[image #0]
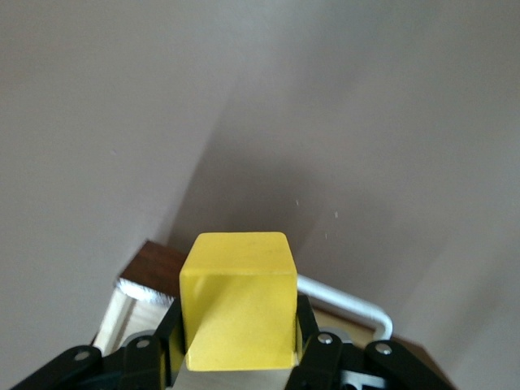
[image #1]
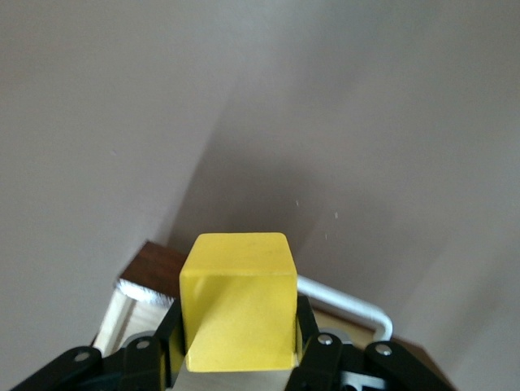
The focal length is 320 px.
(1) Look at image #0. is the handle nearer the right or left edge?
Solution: right
